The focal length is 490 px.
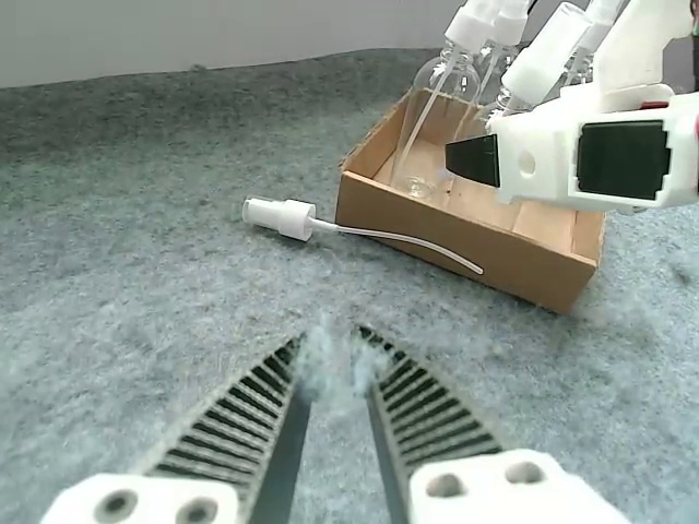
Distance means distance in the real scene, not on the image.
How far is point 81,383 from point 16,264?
90 mm

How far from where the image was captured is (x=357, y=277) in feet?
0.954

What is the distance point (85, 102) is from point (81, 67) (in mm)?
41

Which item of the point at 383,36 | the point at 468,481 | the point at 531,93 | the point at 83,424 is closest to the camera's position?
the point at 468,481

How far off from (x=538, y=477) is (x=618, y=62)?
168mm

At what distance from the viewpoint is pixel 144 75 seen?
1.420ft

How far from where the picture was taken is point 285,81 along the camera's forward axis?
46.5 centimetres

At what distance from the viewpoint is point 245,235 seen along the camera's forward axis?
30.4cm

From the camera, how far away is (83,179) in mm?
322

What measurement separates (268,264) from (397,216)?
0.082 m

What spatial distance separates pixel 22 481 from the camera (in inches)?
7.35

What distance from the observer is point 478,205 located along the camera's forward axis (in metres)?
0.362

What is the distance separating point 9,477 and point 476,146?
23.7 cm

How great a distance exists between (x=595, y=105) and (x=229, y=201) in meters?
0.222

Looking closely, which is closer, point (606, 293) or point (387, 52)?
point (606, 293)

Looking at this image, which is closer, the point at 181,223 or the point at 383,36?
the point at 181,223

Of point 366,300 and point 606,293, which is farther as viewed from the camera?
point 606,293

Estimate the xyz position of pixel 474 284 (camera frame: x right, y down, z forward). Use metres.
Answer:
(0.076, 0.014, 0.301)

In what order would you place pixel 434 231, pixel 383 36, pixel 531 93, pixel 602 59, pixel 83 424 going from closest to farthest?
pixel 602 59 < pixel 83 424 < pixel 531 93 < pixel 434 231 < pixel 383 36

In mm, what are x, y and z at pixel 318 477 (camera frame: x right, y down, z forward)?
(-13, 89, 204)

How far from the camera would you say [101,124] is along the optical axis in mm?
369

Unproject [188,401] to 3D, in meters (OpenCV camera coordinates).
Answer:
(-0.072, 0.062, 0.220)

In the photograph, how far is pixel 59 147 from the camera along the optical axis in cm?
34.2
